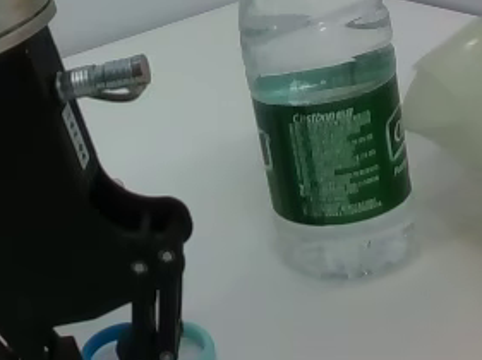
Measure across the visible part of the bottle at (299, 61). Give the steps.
Actual span ~ 5.8 cm
Opposite edges: (246, 68), (393, 50)
Span in pixels = sqrt((393 - 246)**2 + (68 - 50)**2) = 148 px
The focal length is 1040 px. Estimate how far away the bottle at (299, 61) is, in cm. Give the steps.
Depth = focal length * actual span / span in pixels = 1040 * 5.8 / 148 = 40.8 cm
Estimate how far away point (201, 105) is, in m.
0.688
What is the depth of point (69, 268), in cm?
31.8
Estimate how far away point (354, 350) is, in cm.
39.4
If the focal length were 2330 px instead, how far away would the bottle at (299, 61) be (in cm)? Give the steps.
Depth = focal length * actual span / span in pixels = 2330 * 5.8 / 148 = 91.3 cm
